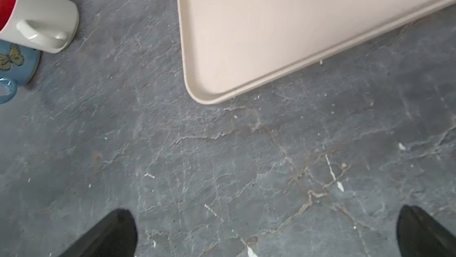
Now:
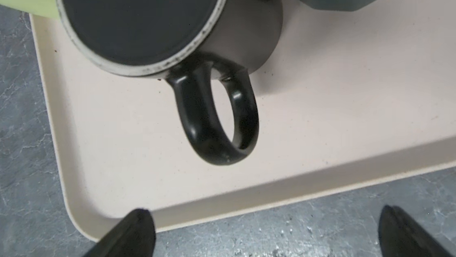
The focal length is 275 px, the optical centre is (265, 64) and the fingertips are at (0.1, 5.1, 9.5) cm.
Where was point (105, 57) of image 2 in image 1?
out of view
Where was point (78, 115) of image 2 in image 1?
[197, 24]
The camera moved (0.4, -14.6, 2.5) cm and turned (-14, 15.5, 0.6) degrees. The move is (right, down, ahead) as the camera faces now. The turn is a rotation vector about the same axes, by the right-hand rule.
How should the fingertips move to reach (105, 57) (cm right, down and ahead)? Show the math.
Same point in image 1: out of view, so can't triangulate
Depth by eye ≈ 10.7 cm
Right of the camera = (x - centre x) * depth / focal length = (105 - 265) * 10.7 / 275 = -6.2 cm
Down from the camera = (y - centre y) * depth / focal length = (57 - 64) * 10.7 / 275 = -0.3 cm
Offset = (right, down, depth) - fingertips = (-6.2, -0.3, 10.7) - (0.1, 5.1, 9.5) = (-6.3, -5.4, 1.2) cm
Would the fingertips close on that exact spot? no
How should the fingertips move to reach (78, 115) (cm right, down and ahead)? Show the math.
Same point in image 1: (197, 24)
Lens distortion: small
With the camera's turn undone = (197, 24) rotated by (14, -15.5, -0.6) degrees = (100, -57)
Shift in y = -57 - 115 = -172 px
Pixels from centre = -57 - 64 = -121 px
Depth = (focal length * move down - pixels from centre * move ahead) / shift = (275 * (-14.6) - (-121) * 2.5) / (-172) = (-4015 - (-302.5)) / (-172) = -3712.5 / (-172) = 21.6 cm
Right of the camera ≈ -14.8 cm
Down from the camera ≈ 3.7 cm
Offset = (right, down, depth) - fingertips = (-14.8, 3.7, 21.6) - (0.1, 5.1, 9.5) = (-14.9, -1.4, 12.1) cm
Would the fingertips close on that exact spot? no
